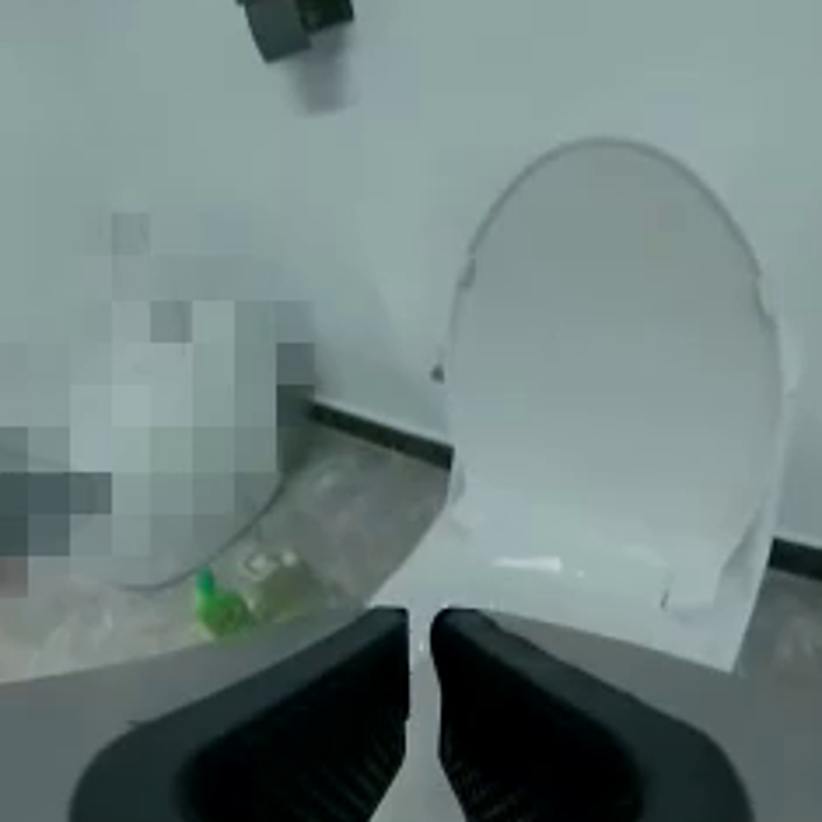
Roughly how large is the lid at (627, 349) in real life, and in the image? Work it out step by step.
Real size ≈ 33.4 cm
Edges: (468, 270), (778, 424)
Apparent size = sqrt((778 - 468)^2 + (424 - 270)^2) = 346 px
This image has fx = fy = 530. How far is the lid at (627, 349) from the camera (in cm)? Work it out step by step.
Distance from the camera = focal length * real size / apparent size = 530 * 33.4 / 346 = 51.2 cm
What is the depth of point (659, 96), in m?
0.617
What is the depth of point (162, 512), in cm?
103.4
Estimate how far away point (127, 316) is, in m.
1.170
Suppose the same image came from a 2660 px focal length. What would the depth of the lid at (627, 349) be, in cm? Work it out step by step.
Distance from the camera = focal length * real size / apparent size = 2660 * 33.4 / 346 = 256.8 cm
